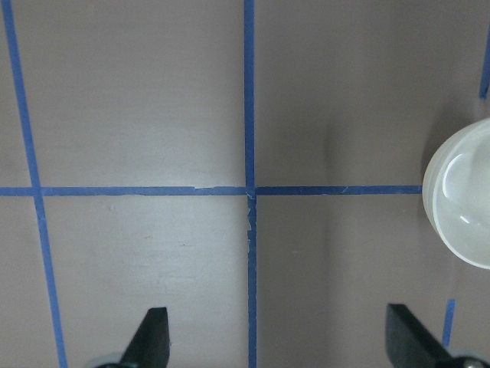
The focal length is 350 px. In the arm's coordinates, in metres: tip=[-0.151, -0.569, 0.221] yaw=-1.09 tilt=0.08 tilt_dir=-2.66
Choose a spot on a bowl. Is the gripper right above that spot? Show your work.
Bowl: at (462, 204)
Spot straight below the gripper: (259, 195)
Error right in the image ~ 0.224 m
Error up in the image ~ -0.013 m
Image right, in the arm's axes = (cos(yaw), sin(yaw)) = (cos(-1.09), sin(-1.09)) = (0.462, -0.887)
Image up, in the arm's axes = (-sin(yaw), cos(yaw)) = (0.887, 0.462)
Move = error right * image right + error up * image up = 0.224 * (0.462, -0.887) + (-0.013) * (0.887, 0.462) = (0.092, -0.205) m
Goal = tip + move = (-0.151, -0.569) + (0.092, -0.205) = (-0.059, -0.774) m
Length of the move = sqrt(0.092**2 + (-0.205)**2) = 0.225 m
Lined up (within 0.02 m)? 0.225 >= 0.02, so no
